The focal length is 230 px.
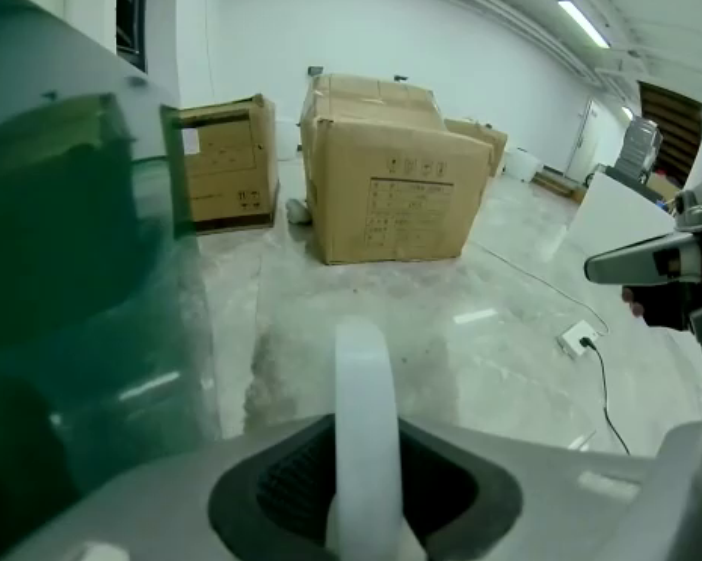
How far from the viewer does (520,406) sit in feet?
1.37

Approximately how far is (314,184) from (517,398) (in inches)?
33.20

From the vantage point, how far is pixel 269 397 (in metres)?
0.42

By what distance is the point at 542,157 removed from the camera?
11.386 feet

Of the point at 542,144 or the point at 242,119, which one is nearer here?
the point at 242,119

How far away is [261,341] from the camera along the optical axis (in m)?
0.53

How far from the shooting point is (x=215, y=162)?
773 mm

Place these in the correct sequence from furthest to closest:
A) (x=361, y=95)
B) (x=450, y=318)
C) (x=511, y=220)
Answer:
(x=511, y=220)
(x=361, y=95)
(x=450, y=318)

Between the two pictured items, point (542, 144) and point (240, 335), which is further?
point (542, 144)

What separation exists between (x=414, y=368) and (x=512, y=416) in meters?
0.26

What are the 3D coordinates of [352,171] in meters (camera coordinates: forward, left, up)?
(0.603, -0.003, 0.301)

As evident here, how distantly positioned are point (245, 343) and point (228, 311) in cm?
13.4

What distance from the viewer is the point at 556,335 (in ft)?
1.96

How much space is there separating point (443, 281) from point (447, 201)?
273mm

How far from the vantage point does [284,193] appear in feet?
4.54

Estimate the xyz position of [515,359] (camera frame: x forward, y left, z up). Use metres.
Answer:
(0.524, -0.455, -0.210)

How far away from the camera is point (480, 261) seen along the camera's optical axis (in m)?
0.90

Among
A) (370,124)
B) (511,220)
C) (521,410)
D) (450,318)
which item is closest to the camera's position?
(521,410)

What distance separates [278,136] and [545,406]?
2770 millimetres

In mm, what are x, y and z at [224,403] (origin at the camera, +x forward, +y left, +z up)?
(398, 265, -250)

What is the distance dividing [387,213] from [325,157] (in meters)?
0.25

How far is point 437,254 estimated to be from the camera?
0.85 metres
